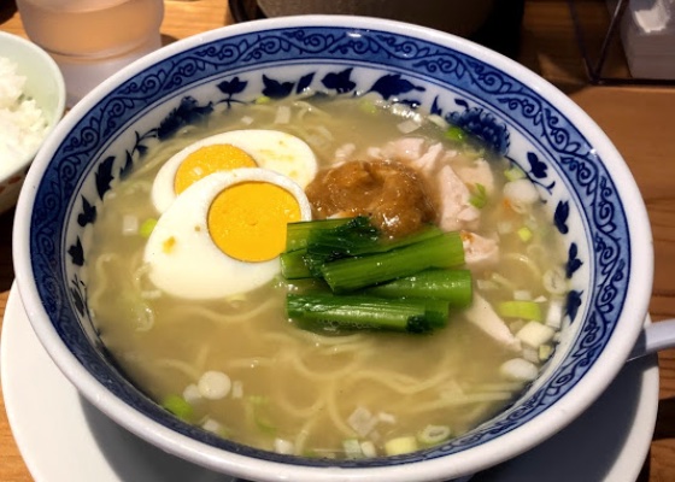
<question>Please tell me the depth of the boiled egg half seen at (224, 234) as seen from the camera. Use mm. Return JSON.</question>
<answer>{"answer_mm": 340}</answer>
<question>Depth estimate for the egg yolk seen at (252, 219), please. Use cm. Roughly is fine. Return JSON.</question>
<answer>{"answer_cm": 34}</answer>
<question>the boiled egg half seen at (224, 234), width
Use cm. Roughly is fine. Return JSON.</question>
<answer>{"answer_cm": 4}</answer>
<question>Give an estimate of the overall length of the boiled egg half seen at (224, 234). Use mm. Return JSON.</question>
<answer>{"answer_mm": 55}</answer>
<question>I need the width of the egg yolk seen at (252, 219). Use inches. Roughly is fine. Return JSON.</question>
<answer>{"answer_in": 1}</answer>
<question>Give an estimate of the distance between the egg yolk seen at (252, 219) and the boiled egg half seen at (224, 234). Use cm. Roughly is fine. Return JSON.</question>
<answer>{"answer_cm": 1}</answer>
